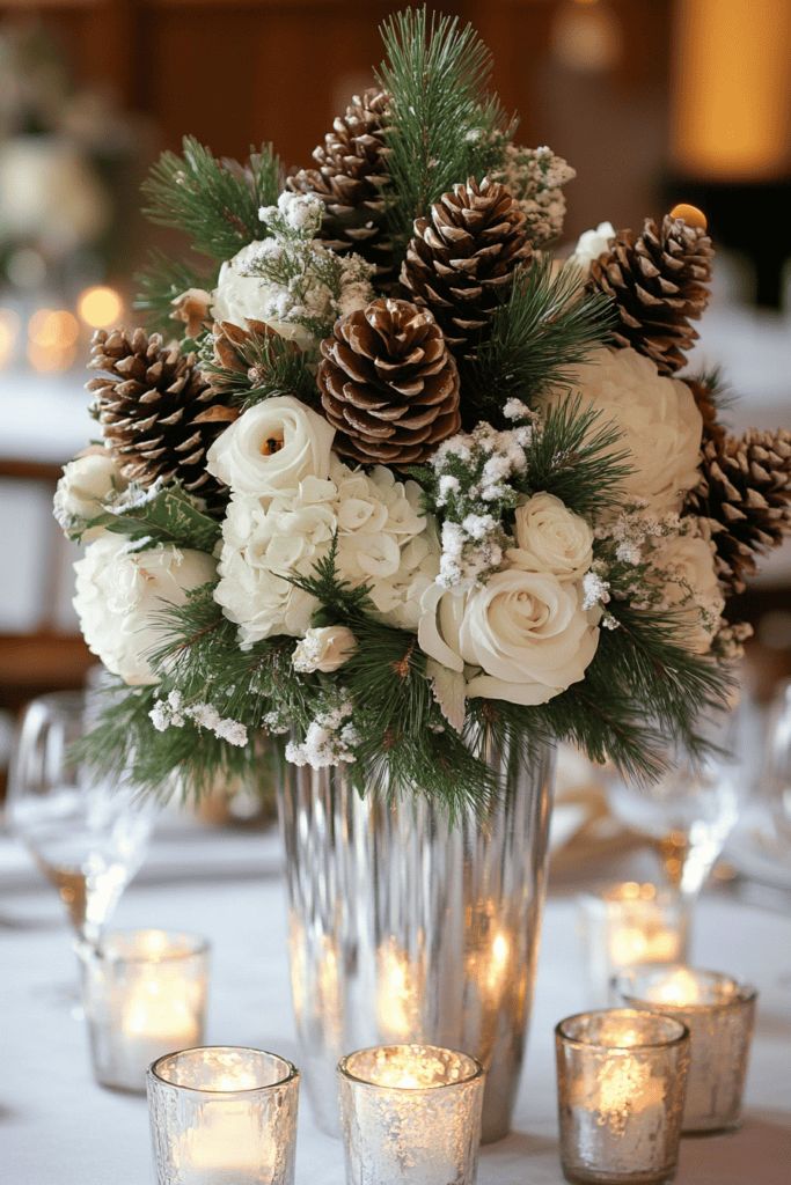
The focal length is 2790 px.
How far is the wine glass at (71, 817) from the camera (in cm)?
173.5
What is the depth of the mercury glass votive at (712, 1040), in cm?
151.6
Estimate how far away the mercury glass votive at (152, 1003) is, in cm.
157.7
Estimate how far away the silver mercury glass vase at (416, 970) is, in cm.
149.6
